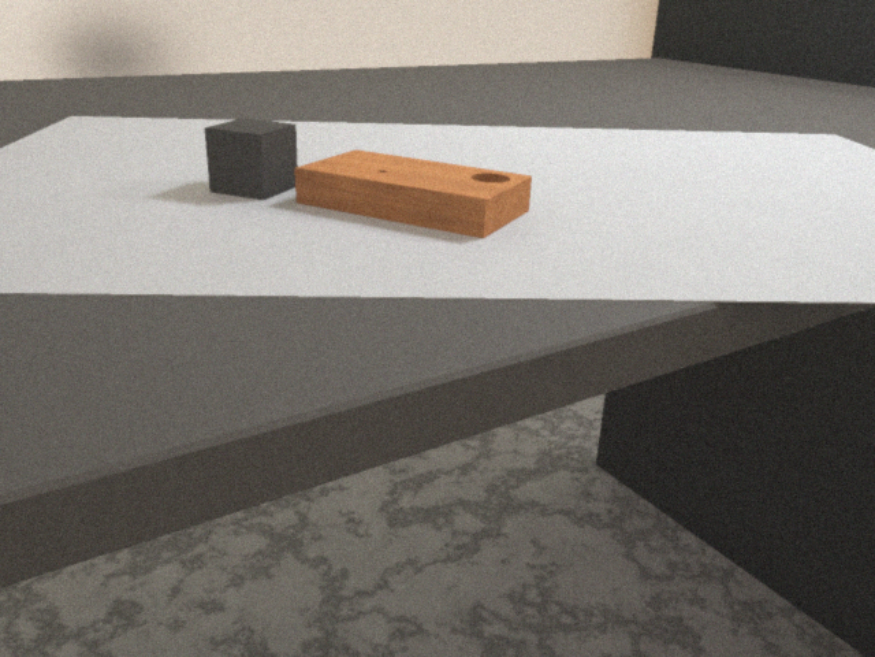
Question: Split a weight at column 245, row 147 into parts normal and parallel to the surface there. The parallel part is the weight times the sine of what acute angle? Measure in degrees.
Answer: 90

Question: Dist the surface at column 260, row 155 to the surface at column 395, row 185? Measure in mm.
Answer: 88

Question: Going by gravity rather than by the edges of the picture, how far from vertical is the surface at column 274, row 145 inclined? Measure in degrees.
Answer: 0

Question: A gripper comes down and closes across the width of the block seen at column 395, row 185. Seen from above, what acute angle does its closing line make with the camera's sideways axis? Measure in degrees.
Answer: 63

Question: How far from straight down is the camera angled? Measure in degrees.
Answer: 66

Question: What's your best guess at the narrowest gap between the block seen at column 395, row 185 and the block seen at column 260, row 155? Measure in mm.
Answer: 19

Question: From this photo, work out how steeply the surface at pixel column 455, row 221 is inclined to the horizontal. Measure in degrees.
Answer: 90

